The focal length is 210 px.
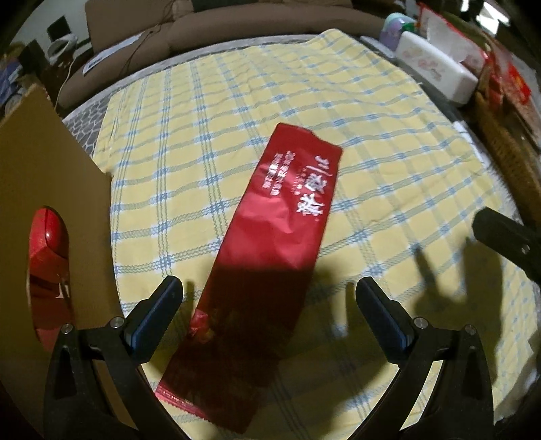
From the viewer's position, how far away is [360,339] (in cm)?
11.5

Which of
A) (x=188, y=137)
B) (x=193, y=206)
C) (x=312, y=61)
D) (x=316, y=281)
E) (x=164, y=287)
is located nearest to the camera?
(x=164, y=287)

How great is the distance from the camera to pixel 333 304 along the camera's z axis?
12.7 cm

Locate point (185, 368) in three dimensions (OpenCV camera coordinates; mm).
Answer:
(-55, 98, 102)

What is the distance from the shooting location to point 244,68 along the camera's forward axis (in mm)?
255

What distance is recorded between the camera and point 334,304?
0.416ft

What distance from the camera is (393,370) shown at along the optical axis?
10.1cm

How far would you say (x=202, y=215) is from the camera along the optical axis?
0.154 meters

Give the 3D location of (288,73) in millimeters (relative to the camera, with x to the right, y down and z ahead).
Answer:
(27, -203, 243)

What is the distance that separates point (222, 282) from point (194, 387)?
0.255 feet

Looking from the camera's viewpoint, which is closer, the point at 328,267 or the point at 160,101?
the point at 328,267

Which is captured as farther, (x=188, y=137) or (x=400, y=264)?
(x=188, y=137)

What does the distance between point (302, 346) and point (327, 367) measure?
0.024 metres

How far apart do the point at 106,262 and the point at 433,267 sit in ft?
0.873

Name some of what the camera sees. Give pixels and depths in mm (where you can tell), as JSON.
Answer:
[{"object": "long red packet", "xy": [271, 237], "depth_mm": 138}, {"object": "cardboard box", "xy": [41, 190]}, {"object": "yellow checked cloth", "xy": [237, 112], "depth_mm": 208}]

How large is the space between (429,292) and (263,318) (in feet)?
0.437

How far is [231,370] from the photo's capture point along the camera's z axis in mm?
104

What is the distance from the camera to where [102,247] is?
0.410 feet
